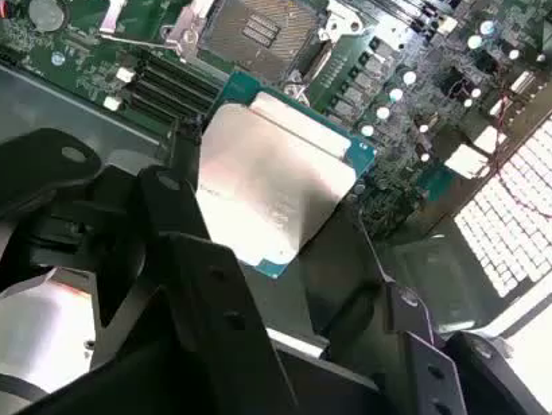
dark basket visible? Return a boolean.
false
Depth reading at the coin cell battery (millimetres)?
294mm
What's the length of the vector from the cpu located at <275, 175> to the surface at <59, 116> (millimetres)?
200mm
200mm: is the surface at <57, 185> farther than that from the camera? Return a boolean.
false
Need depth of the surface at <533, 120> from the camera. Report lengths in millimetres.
330mm
